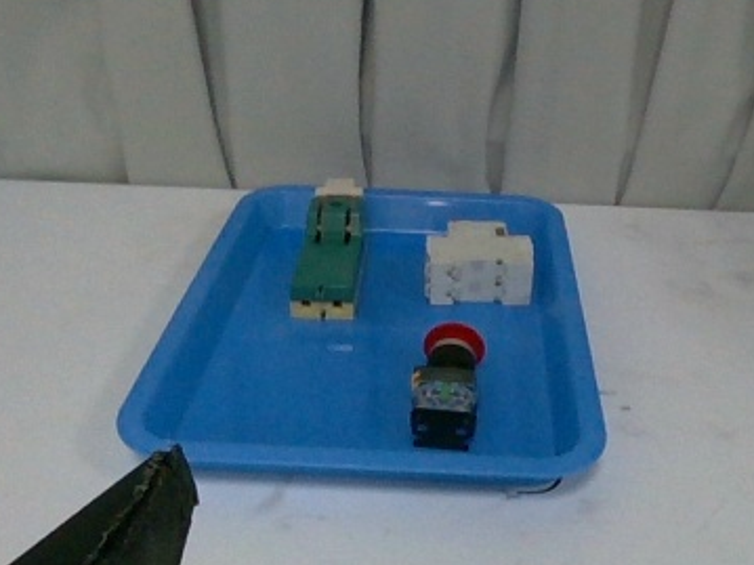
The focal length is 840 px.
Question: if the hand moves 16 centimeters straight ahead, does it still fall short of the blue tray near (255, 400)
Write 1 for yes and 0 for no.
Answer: 1

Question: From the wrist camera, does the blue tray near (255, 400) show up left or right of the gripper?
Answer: left

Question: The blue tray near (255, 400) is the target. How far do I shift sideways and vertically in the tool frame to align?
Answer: 12.2 centimeters to the left / 24.6 centimeters down

